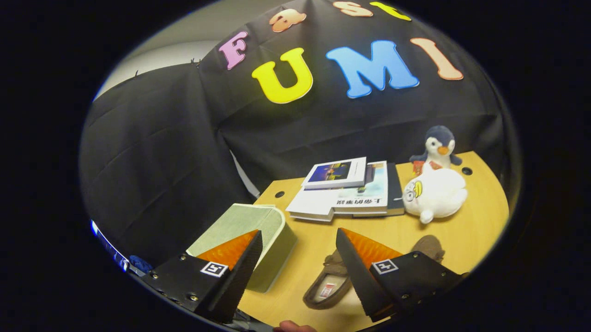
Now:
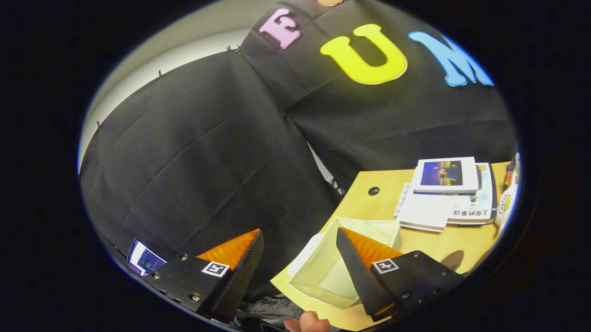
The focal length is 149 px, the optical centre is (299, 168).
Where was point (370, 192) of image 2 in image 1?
[276, 196]
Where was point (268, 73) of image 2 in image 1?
[211, 91]
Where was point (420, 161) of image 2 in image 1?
[315, 166]
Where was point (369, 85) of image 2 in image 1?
[280, 104]
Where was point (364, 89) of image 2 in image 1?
[278, 107]
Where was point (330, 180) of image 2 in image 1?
[251, 190]
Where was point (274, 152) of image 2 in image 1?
[202, 158]
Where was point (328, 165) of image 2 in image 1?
[248, 175]
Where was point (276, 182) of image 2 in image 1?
[201, 185]
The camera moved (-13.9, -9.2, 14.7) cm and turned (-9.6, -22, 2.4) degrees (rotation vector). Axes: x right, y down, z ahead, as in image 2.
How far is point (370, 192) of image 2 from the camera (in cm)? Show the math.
Match in image 1: (276, 196)
Lens distortion: too large to triangulate
Depth ≈ 62.9 cm
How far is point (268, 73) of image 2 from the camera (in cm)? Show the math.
Match in image 1: (211, 91)
Lens distortion: too large to triangulate
Depth ≈ 62.5 cm
